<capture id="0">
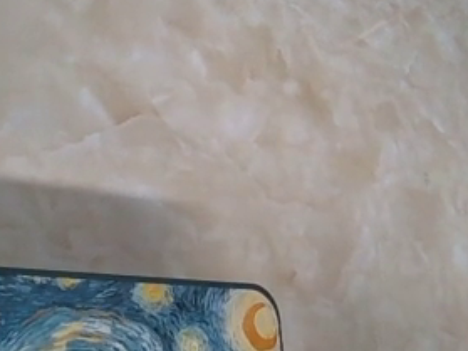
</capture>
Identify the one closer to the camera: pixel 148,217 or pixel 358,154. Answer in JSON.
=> {"answer": "pixel 148,217"}
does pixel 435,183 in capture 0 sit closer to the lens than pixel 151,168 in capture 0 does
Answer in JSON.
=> {"answer": false}
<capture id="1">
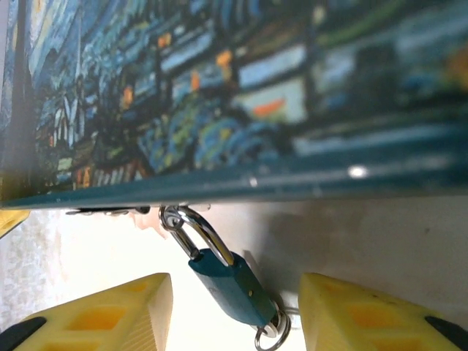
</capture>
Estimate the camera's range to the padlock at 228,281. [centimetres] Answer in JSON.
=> {"answer_cm": 9.2}
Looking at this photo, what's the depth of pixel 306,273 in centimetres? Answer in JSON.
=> {"answer_cm": 8.7}
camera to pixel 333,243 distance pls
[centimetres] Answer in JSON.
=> {"answer_cm": 9.5}
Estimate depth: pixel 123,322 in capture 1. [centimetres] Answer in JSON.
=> {"answer_cm": 6.3}
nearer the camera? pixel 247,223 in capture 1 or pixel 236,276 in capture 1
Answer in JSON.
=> {"answer": "pixel 236,276 in capture 1"}
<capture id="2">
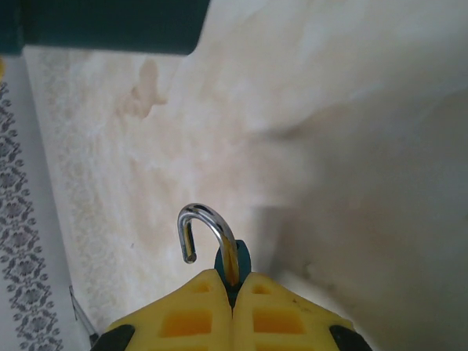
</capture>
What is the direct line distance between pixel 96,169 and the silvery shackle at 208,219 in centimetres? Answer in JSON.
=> {"answer_cm": 23.4}
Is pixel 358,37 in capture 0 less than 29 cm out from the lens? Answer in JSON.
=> {"answer": false}
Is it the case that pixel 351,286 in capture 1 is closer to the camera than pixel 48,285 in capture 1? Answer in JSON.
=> {"answer": true}
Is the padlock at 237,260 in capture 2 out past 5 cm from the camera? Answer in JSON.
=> {"answer": true}
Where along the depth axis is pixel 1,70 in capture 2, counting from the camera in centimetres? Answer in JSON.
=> {"answer_cm": 17.2}
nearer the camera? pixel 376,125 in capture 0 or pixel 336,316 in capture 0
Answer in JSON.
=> {"answer": "pixel 336,316 in capture 0"}
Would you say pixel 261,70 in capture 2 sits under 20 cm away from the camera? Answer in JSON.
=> {"answer": true}
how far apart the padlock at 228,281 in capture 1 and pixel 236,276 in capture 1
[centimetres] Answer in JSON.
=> {"answer_cm": 0.3}
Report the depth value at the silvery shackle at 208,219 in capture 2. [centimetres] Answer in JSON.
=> {"answer_cm": 9.0}
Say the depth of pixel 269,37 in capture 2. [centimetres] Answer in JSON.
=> {"answer_cm": 9.2}
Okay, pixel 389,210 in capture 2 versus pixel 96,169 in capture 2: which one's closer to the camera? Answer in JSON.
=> {"answer": "pixel 389,210 in capture 2"}
